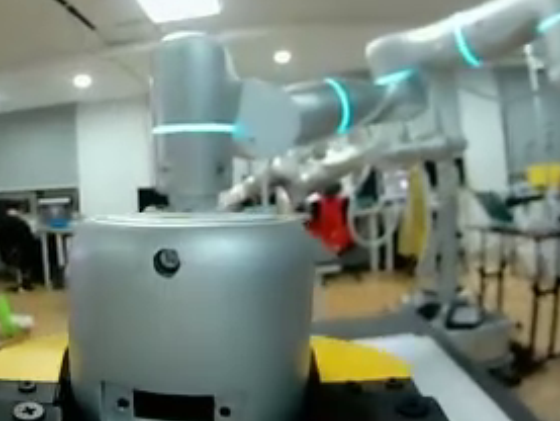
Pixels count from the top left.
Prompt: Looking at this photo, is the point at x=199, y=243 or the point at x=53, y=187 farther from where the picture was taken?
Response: the point at x=53, y=187

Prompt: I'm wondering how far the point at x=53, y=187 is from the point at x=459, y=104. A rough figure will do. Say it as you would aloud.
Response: five hundred twenty centimetres

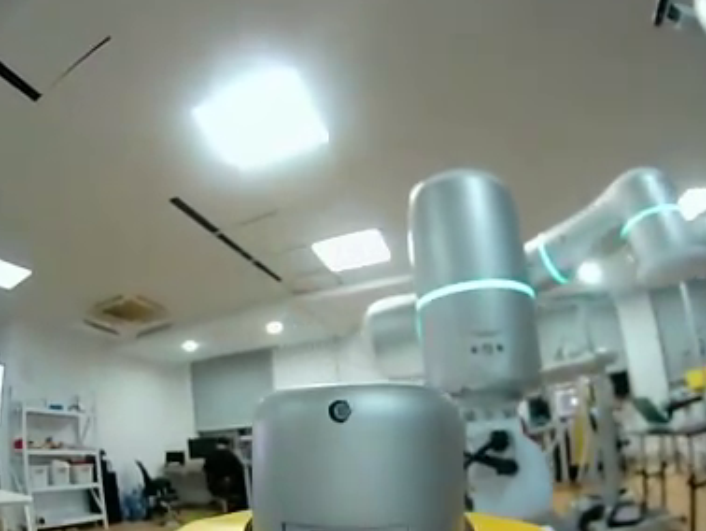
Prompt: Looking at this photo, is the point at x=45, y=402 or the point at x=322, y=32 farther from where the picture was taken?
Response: the point at x=45, y=402

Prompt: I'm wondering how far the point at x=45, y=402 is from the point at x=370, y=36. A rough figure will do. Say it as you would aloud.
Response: four hundred ninety-six centimetres

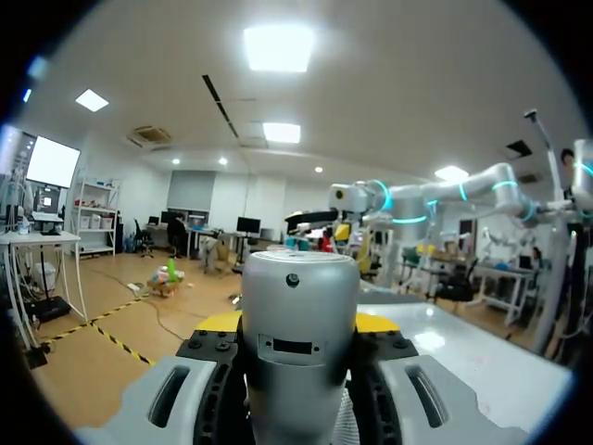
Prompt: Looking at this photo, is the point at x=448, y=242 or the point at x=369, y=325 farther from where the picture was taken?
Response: the point at x=448, y=242

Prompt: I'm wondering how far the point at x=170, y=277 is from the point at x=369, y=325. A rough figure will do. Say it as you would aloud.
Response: two hundred fifty-five centimetres

